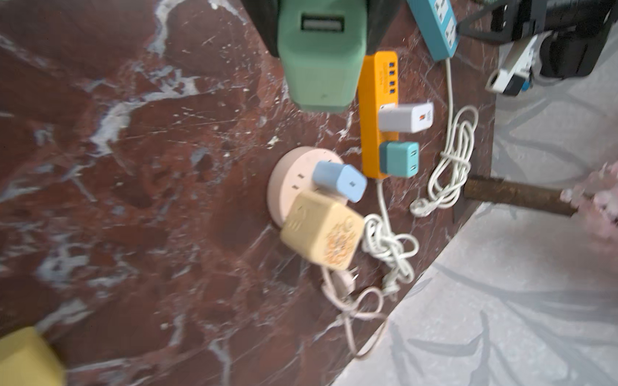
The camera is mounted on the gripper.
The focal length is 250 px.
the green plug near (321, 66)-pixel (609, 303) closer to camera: the green plug near (321, 66)
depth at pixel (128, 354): 22.9 centimetres
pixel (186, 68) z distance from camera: 21.2 centimetres
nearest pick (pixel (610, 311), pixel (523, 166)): pixel (610, 311)
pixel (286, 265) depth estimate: 31.7 centimetres
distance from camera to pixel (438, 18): 36.6 centimetres
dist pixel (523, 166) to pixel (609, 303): 39.6 centimetres
